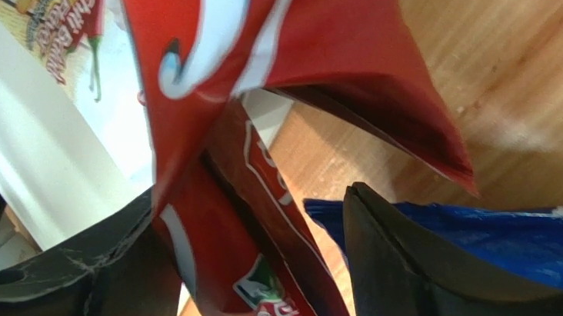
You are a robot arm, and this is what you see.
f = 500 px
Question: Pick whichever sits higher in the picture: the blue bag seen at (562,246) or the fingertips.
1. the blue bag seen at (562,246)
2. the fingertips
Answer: 2

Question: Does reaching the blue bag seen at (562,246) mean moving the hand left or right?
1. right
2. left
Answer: 1

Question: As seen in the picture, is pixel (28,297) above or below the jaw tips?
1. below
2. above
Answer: 1

